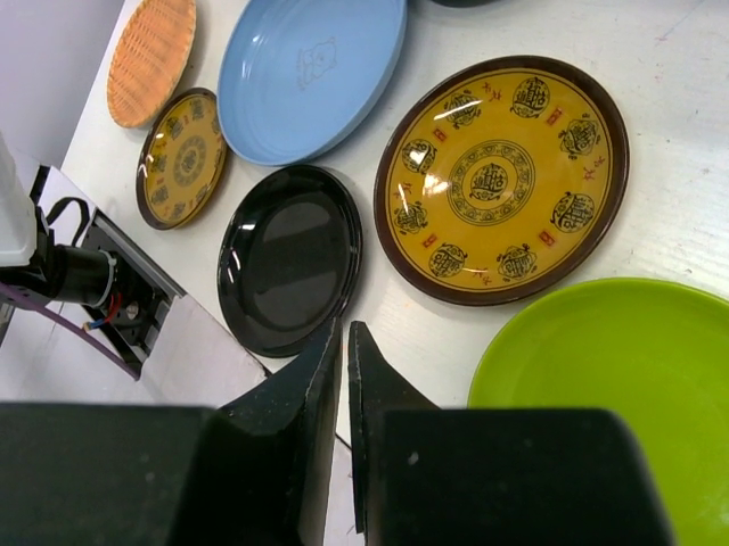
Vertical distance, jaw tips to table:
0.14m.
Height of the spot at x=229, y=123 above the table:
0.02m.
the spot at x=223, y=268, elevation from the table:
0.02m.
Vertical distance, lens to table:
0.26m.
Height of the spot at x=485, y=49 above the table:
0.00m.
